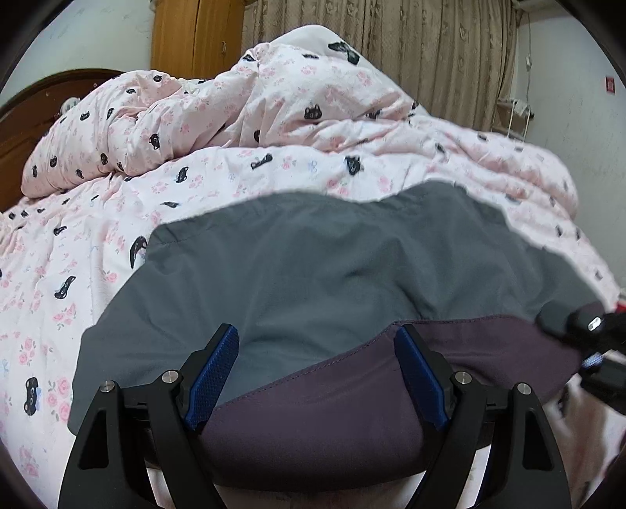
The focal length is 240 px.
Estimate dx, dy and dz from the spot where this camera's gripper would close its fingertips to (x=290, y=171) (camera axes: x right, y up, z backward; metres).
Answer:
(-0.030, 0.152, -0.159)

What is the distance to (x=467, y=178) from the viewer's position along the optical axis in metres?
0.321

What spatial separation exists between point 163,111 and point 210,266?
0.412m

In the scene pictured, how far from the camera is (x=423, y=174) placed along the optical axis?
0.291 meters

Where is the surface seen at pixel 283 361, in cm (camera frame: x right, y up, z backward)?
(-1.4, -4.5, -10.6)

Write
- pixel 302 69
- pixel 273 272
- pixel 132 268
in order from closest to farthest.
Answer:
pixel 273 272 → pixel 132 268 → pixel 302 69

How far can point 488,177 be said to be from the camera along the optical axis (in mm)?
333

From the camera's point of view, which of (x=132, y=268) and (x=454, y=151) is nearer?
(x=132, y=268)

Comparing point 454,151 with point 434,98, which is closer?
point 454,151

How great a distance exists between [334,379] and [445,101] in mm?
2136

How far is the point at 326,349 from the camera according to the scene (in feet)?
0.353

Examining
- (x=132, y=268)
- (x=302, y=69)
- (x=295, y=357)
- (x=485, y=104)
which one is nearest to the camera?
(x=295, y=357)

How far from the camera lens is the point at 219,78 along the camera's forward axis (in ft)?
1.023

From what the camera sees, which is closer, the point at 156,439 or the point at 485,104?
the point at 156,439

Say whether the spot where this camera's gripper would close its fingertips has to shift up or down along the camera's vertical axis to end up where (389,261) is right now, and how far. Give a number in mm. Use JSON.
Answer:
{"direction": "up", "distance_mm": 36}

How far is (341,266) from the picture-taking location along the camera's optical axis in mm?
132

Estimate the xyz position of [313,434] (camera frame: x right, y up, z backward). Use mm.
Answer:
(0, -68, -78)

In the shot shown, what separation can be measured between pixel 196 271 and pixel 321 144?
289mm

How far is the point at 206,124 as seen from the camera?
13.59 inches

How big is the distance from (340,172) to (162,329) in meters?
0.260

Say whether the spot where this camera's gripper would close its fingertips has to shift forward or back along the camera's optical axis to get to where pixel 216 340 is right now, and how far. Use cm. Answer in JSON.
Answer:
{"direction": "back", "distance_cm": 3.9}

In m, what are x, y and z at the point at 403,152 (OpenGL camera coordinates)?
(0.143, 0.178, -0.334)

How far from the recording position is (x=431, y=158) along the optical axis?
1.125 feet

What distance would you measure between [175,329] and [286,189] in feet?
0.703

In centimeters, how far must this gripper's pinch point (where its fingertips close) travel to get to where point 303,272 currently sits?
3.1

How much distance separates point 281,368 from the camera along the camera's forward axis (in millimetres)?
103

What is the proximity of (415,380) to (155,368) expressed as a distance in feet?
0.408
